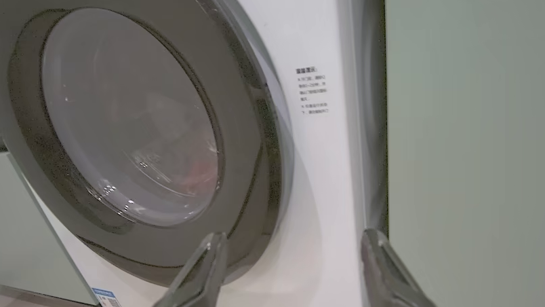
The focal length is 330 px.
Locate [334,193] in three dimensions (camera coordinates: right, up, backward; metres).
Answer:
(0.073, -0.048, -0.385)

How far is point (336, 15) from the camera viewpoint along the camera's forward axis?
311mm

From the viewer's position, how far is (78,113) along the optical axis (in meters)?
0.52

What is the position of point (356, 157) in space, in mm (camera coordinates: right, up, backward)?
(92, -5, -362)

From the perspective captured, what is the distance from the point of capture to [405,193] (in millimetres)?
360

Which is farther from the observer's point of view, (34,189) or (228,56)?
(34,189)

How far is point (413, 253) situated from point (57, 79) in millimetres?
538

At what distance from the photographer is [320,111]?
0.35 m

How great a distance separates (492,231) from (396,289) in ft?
1.11

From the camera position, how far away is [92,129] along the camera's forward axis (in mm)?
531

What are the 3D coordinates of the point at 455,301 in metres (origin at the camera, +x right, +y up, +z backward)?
(0.232, -0.188, -0.391)

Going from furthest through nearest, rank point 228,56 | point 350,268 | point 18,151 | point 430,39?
1. point 18,151
2. point 350,268
3. point 228,56
4. point 430,39

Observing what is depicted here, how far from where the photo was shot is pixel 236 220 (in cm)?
42.3

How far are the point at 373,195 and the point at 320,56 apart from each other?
175mm

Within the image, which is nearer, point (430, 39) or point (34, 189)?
point (430, 39)

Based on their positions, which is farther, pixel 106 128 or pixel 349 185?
pixel 106 128

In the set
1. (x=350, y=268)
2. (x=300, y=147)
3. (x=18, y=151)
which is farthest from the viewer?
(x=18, y=151)

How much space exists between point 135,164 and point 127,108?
94mm

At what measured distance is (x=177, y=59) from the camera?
1.270 feet

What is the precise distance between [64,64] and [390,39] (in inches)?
16.98

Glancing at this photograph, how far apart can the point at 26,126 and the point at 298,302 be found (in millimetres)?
487

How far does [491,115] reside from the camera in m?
0.30

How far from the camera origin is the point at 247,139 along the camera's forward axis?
1.214 feet
